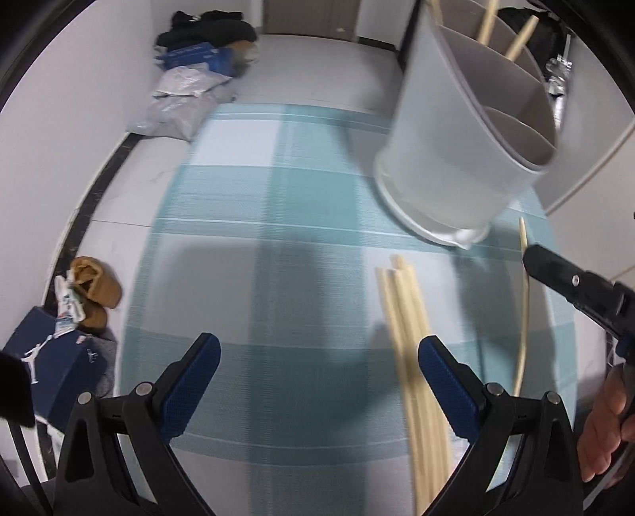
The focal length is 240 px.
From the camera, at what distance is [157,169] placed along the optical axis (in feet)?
2.263

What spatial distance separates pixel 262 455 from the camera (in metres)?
0.106

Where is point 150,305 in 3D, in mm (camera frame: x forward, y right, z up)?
(130, -107, -22)

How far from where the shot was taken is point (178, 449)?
0.323ft

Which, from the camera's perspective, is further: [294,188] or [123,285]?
[123,285]

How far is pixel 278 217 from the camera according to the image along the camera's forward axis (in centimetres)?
16.6

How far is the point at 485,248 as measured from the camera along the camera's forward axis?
17.9 centimetres

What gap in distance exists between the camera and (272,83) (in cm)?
96.1

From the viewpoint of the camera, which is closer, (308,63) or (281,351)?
(281,351)

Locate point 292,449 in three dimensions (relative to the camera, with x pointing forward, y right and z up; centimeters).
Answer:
(11.0, -1.4, -10.0)

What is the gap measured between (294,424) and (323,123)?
0.257m

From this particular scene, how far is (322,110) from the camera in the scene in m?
0.228

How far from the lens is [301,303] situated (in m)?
0.145

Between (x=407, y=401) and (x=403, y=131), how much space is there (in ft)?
0.537

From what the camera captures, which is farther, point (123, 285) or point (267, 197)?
point (123, 285)

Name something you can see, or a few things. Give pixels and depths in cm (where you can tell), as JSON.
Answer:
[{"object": "blue shoebox", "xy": [52, 365]}, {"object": "grey utensil holder", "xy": [457, 159], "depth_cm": 10.2}, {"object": "teal checked cloth", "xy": [278, 238], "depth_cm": 16.0}, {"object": "brown shoe", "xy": [95, 290]}]

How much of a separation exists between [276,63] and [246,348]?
1.640 metres

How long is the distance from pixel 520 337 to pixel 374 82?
147.0 cm
